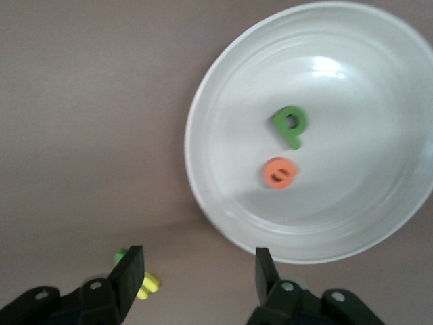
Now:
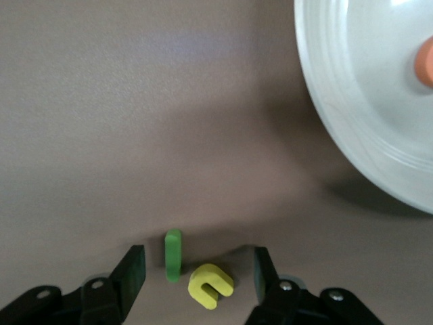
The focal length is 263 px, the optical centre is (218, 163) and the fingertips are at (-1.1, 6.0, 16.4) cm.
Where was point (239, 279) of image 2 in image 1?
[162, 281]
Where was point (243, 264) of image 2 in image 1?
[164, 272]
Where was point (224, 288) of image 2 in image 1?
[151, 286]
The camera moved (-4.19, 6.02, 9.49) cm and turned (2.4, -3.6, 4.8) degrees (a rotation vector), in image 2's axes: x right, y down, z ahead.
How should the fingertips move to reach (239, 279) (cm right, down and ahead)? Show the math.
Same point in image 1: (162, 281)
Lens distortion: small
Without the rotation = (162, 281) rotated by (-2.4, 3.6, -4.8) degrees = (189, 297)
Shift in x = 189 - 239 = -50 px
Pixels from centre = 189 - 218 = -29 px
Depth = (focal length * move right - pixels from centre * move ahead) / shift = (263 * (-4.19) - (-29) * 9.49) / (-50) = (-1101.97 - (-275.21)) / (-50) = -826.76 / (-50) = 16.5 cm
Right of the camera = (x - centre x) * depth / focal length = (239 - 218) * 16.5 / 263 = 1.3 cm
Down from the camera = (y - centre y) * depth / focal length = (279 - 163) * 16.5 / 263 = 7.3 cm
From the fingertips = (right, down, depth) - fingertips = (1.3, 7.3, 16.5) - (-1.1, 6.0, 16.4) = (2.4, 1.3, 0.1) cm
Between the fingers? maybe
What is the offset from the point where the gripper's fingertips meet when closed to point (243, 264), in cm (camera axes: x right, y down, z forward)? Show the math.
Same point in image 1: (164, 272)
Lens distortion: small
Without the rotation = (164, 272) rotated by (-2.4, 3.6, -4.8) degrees = (190, 287)
Shift in x = 190 - 243 = -53 px
Pixels from centre = 190 - 218 = -28 px
Depth = (focal length * move right - pixels from centre * move ahead) / shift = (263 * (-4.19) - (-28) * 9.49) / (-53) = (-1101.97 - (-265.72)) / (-53) = -836.25 / (-53) = 15.8 cm
Right of the camera = (x - centre x) * depth / focal length = (243 - 218) * 15.8 / 263 = 1.5 cm
Down from the camera = (y - centre y) * depth / focal length = (264 - 163) * 15.8 / 263 = 6.1 cm
From the fingertips = (right, down, depth) - fingertips = (1.5, 6.1, 15.8) - (-1.1, 6.0, 16.4) = (2.6, 0.1, -0.6) cm
Between the fingers? maybe
